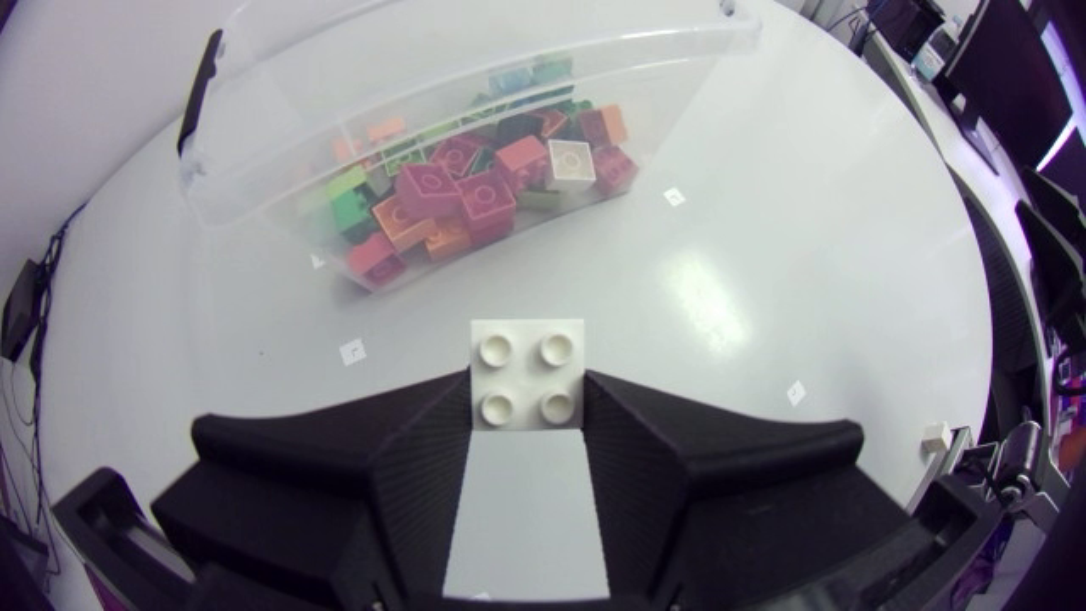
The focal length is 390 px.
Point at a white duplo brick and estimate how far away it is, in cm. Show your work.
Position in the image: (528, 374)
Edges: (527, 319), (527, 430)
Size in pixels = 430 − 319 = 111 px
Physical size ≈ 3.2 cm
Distance from the camera = focal length × physical size ÷ size in pixels = 390 × 3.2 ÷ 111 = 11.2 cm
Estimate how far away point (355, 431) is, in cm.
5.0
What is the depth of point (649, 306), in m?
0.269
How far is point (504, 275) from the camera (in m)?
0.275
